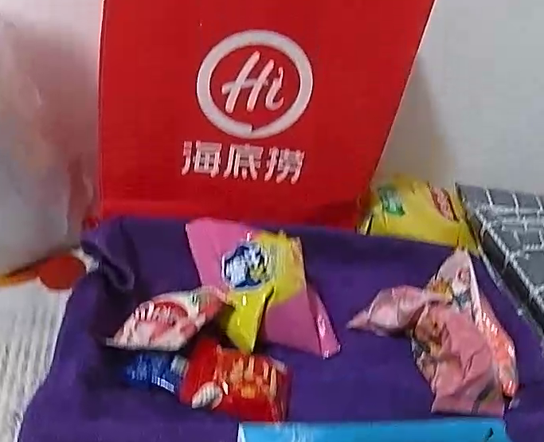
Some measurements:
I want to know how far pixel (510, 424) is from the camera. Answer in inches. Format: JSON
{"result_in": 10.7}
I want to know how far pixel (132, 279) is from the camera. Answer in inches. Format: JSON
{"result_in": 13.5}
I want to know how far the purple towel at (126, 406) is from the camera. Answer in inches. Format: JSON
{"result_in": 9.8}
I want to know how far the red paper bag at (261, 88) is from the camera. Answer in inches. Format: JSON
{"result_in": 14.2}
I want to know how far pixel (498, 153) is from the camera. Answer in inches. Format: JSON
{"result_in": 22.5}
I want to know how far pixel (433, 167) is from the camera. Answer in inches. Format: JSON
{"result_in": 22.2}
